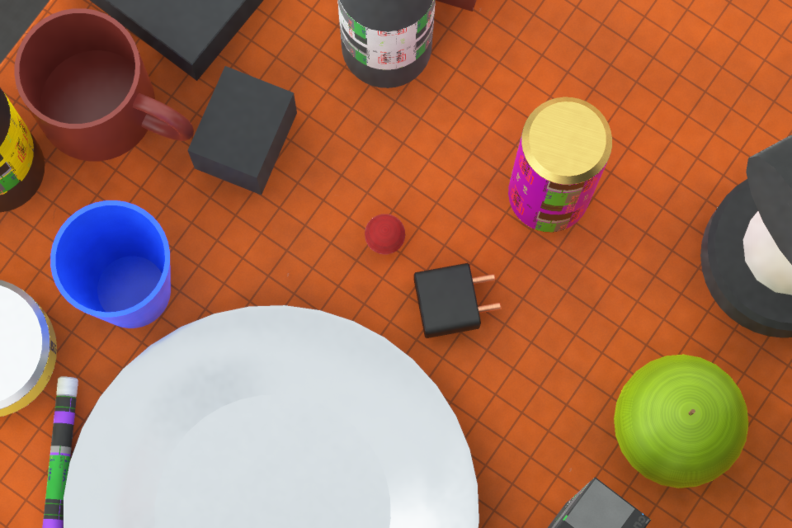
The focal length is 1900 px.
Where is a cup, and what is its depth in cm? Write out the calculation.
Pixel: (113, 263)
Edges: (110, 200), (110, 322)
Size in the image = 322 - 200 = 122 px
Physical size ≈ 7.3 cm
Depth = focal length · physical size / size in the image = 1900 · 7.3 / 122 = 113.7 cm
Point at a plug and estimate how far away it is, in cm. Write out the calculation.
Pixel: (450, 299)
Edges: (452, 266), (464, 331)
Size in the image = √((464 - 452)² + (331 - 266)²) = 66 px
Physical size ≈ 4.2 cm
Depth = focal length · physical size / size in the image = 1900 · 4.2 / 66 = 120.9 cm
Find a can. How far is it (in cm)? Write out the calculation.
Pixel: (558, 163)
Edges: (518, 148), (598, 180)
Size in the image = √((598 - 518)² + (180 - 148)²) = 86 px
Physical size ≈ 5.0 cm
Depth = focal length · physical size / size in the image = 1900 · 5.0 / 86 = 110.5 cm
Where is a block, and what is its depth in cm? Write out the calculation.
Pixel: (242, 130)
Edges: (222, 178), (264, 80)
Size in the image = √((264 - 222)² + (178 - 80)²) = 107 px
Physical size ≈ 6.9 cm
Depth = focal length · physical size / size in the image = 1900 · 6.9 / 107 = 122.5 cm
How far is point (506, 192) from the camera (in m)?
1.239
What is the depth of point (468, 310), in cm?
120.1
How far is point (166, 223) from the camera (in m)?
1.234
